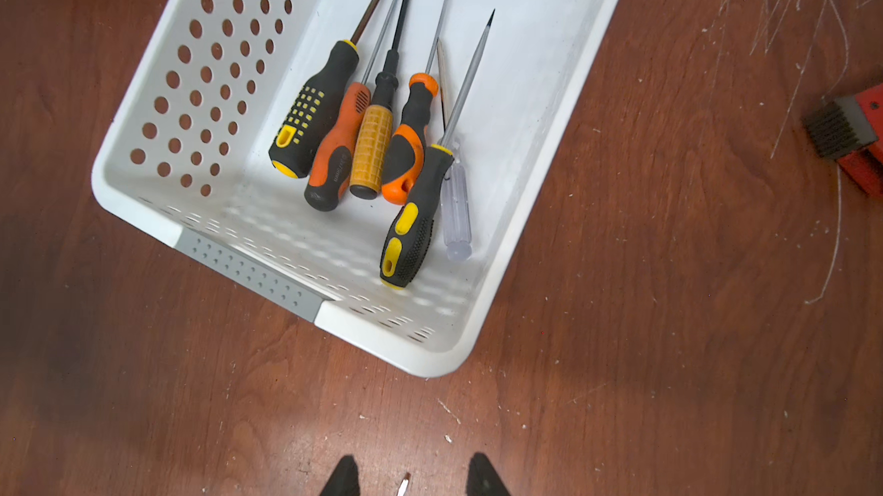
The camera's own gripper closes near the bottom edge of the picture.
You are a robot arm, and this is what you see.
Q1. To aim at the flat-blade screwdriver at pixel [327, 186], where should the TCP go, across and up or down?
[A] 2.1 inches left and 1.7 inches up [B] 2.1 inches right and 1.7 inches up [C] 2.1 inches left and 1.7 inches down [D] 2.1 inches right and 1.7 inches down
A1. [A]

Q2. find the forward offset of the flat-blade screwdriver at pixel [327, 186] from the fingertips along the tool axis
[A] 3.4 inches [B] 6.1 inches [C] 11.0 inches
A2. [B]

Q3. Operator question: how far should I jog the arm left/right and up/down to center on the white perforated bin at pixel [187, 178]?
[A] 5.5 inches right and 1.8 inches up [B] 5.5 inches left and 1.8 inches down [C] 5.5 inches left and 1.8 inches up [D] 5.5 inches right and 1.8 inches down
A3. [C]

